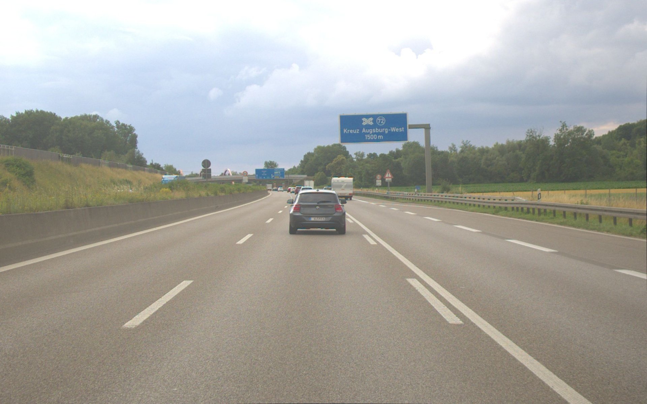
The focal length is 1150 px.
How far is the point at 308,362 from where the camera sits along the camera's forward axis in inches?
390

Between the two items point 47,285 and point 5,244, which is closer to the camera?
point 47,285

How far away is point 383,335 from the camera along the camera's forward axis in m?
11.7

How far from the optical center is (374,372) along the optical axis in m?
9.39

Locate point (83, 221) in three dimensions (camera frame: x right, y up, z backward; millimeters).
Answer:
(-6296, -625, -30557)

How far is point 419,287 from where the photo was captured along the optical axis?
1728cm

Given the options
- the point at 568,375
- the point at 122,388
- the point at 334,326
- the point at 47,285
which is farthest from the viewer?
the point at 47,285

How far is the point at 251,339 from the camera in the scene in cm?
1138

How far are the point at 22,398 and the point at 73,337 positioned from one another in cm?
329

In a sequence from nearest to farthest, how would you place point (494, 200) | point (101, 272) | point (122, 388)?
1. point (122, 388)
2. point (101, 272)
3. point (494, 200)

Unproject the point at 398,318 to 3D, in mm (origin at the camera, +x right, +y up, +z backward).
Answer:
(884, -1382, -13285)

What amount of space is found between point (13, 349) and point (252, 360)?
2.31 m

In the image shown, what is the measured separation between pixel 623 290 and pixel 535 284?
1421mm

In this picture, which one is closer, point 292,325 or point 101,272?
point 292,325

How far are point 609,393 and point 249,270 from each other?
1219cm

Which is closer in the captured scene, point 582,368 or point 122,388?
point 122,388

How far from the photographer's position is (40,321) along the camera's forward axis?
12949mm

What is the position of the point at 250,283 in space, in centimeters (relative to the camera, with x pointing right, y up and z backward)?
(-108, -131, -1775)

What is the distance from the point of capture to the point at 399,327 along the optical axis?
12409mm

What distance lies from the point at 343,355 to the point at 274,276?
28.5 ft

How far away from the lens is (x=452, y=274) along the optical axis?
19455 millimetres

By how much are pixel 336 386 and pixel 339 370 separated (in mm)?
831

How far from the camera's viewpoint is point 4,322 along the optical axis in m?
12.9
